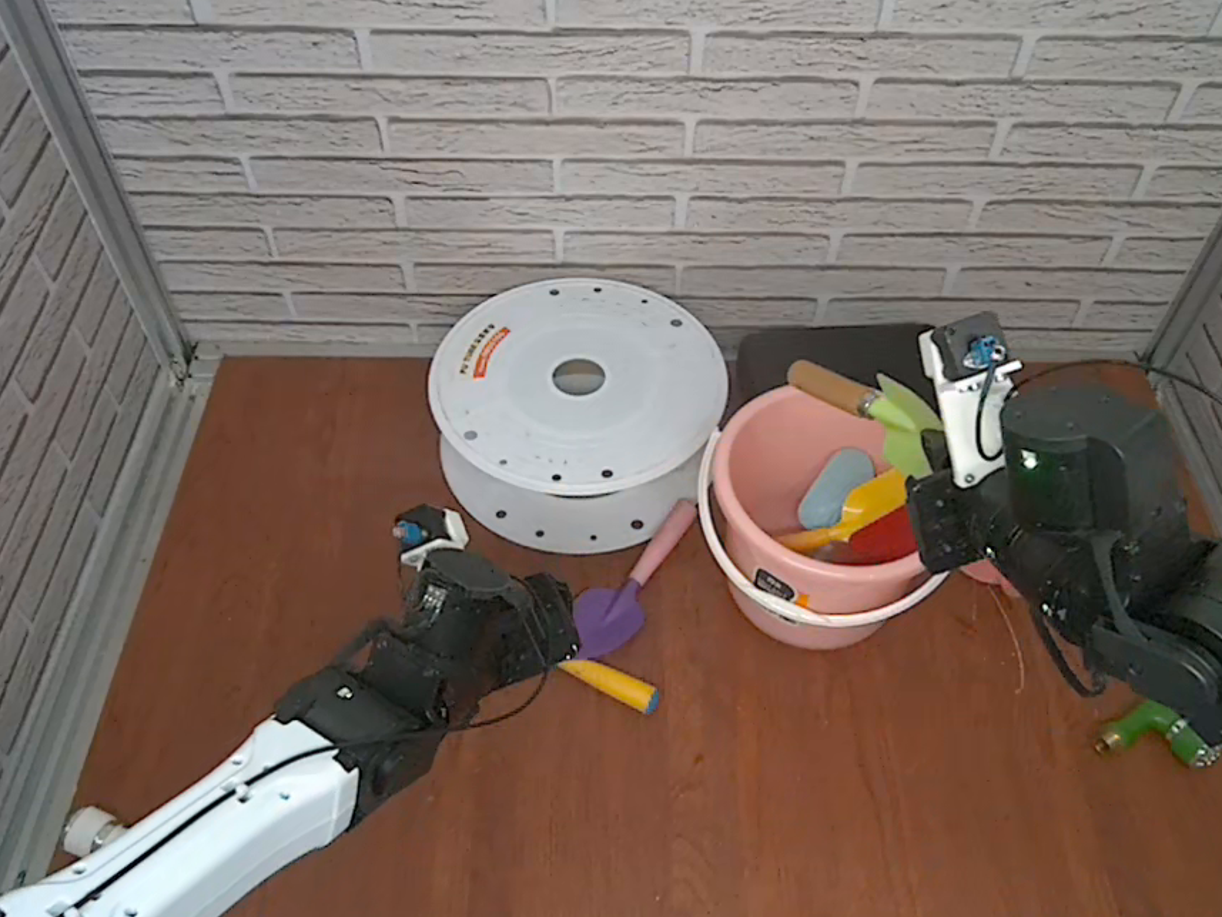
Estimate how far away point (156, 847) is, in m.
0.49
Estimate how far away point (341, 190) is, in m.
1.09
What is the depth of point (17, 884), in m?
0.87
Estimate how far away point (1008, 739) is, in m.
0.94
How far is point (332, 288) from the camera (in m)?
1.19
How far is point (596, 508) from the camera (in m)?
1.07
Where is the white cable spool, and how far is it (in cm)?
(569, 418), 104.6 cm
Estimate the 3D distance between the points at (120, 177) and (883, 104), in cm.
78.3
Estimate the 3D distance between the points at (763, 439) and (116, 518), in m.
0.72
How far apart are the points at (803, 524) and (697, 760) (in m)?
0.25
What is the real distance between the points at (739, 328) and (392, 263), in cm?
41.0
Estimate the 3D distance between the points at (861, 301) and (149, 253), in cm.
81.2
